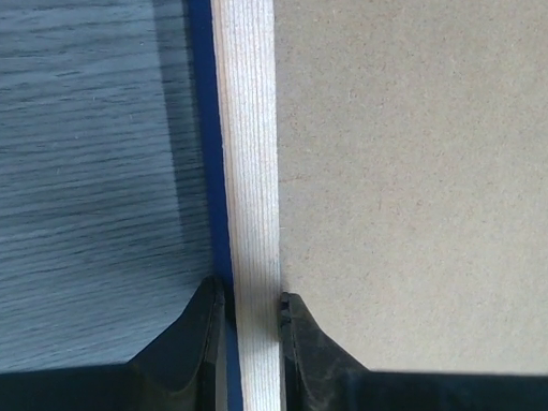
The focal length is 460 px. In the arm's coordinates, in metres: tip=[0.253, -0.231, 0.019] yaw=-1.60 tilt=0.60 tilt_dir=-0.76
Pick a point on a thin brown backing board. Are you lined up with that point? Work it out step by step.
Thin brown backing board: pixel (500, 113)
Going straight down, the gripper lands at: (258, 300)
Error right in the image ~ 0.096 m
Error up in the image ~ 0.052 m
Image right, in the arm's axes = (cos(yaw), sin(yaw)) = (cos(-1.60), sin(-1.60)) = (-0.029, -1.000)
Image up, in the arm's axes = (-sin(yaw), cos(yaw)) = (1.000, -0.029)
Move = error right * image right + error up * image up = 0.096 * (-0.029, -1.000) + 0.052 * (1.000, -0.029) = (0.049, -0.098) m
Target = tip + move = (0.253, -0.231) + (0.049, -0.098) = (0.302, -0.329) m
Length of the move = sqrt(0.049**2 + (-0.098)**2) = 0.110 m
Lined up (within 0.02 m)? 0.110 >= 0.02, so no
